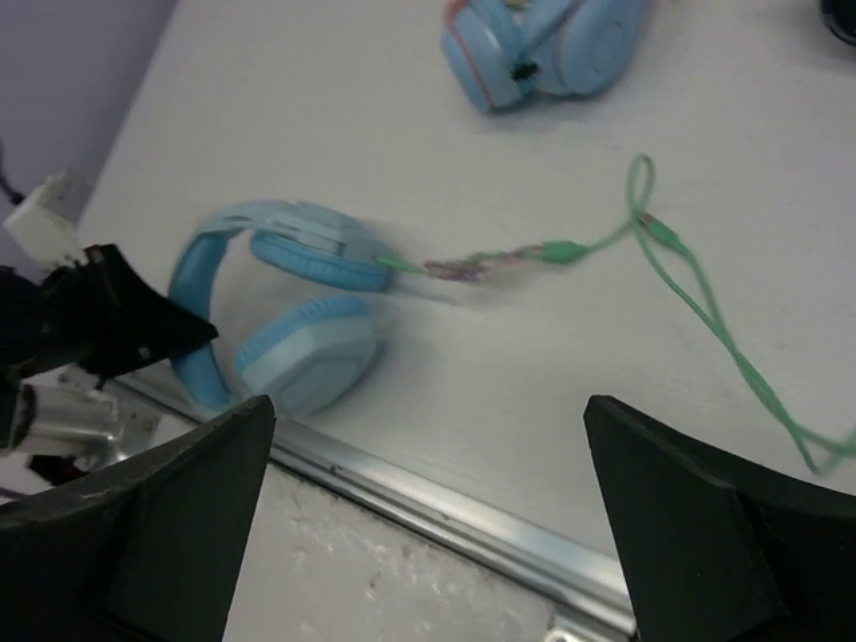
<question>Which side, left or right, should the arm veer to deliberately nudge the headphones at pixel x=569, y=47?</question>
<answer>Right.</answer>
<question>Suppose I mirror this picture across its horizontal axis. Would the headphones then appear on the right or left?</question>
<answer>Right.</answer>
